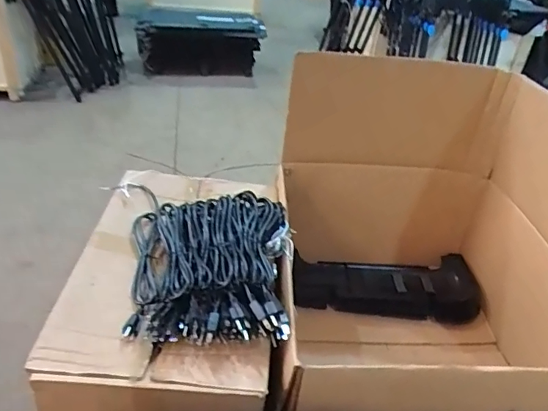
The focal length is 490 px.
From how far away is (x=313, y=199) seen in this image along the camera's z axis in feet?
3.94

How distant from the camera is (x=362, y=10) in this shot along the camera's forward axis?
268.9cm

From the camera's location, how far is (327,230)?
1254 mm

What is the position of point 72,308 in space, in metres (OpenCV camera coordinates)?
(-0.329, 0.168, 0.799)

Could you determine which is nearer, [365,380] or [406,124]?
[365,380]

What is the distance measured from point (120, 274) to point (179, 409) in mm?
283

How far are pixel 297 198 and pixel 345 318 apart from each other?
30.4 centimetres

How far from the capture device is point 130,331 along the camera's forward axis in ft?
2.51

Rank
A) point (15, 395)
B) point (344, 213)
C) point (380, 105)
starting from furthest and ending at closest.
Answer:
point (15, 395) → point (344, 213) → point (380, 105)

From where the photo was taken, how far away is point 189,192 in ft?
3.62

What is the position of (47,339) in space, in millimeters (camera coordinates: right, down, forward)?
(-340, 201, 735)

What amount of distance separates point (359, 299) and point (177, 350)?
0.52 m

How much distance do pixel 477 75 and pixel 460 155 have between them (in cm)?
20.2

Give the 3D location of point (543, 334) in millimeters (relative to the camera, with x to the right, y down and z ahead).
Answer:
(541, 259, 984)

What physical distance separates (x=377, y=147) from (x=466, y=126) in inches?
7.93

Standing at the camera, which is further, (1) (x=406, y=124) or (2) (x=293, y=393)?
(1) (x=406, y=124)

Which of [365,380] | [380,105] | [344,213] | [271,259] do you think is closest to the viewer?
[365,380]

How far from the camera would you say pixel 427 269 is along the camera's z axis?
1.20 metres

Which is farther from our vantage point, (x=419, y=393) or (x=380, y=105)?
(x=380, y=105)

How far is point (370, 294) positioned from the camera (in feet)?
3.76

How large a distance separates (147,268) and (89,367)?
20.8 centimetres

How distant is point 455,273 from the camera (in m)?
1.18

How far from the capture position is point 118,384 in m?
0.68
